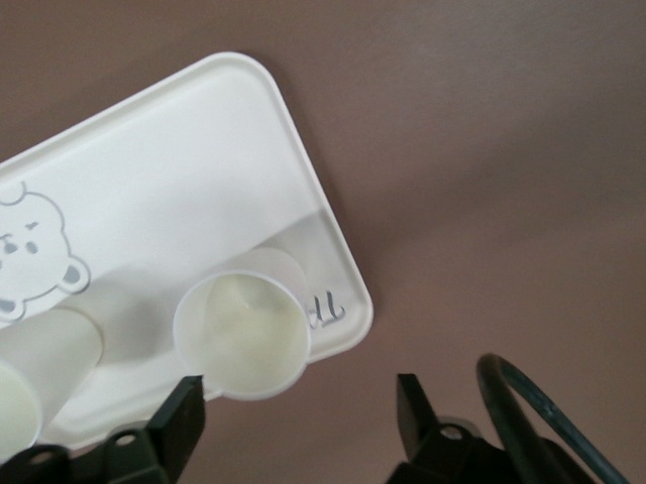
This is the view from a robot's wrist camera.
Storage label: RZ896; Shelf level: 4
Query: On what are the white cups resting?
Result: On the white tray.
Query: What is the lateral distance, with direction, from the gripper tips to the tray @ <152, 192>? (in centimetres) Use a full sentence.
Result: The lateral shift required before the jaws line up with the tray @ <152, 192> is 11.0 centimetres left.
Query: To point directly at the tray @ <152, 192>, which way does the arm need to shift in the wrist camera view, upward or downward? Use a full sentence.
Result: For the jaws to point directly at the tray @ <152, 192>, the camera frame direction is up.
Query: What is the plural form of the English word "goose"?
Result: The plural form of "goose" is "geese".
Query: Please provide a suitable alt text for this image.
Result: White cups and a bear-patterned tray on a brown surface, viewed from above a black gripper.
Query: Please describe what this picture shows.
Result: The picture shows two white cups and a white tray decorated with a cartoon bear on a brown surface, with parts of a black gripper visible at the bottom.
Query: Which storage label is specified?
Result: The specified storage label is RZ896.
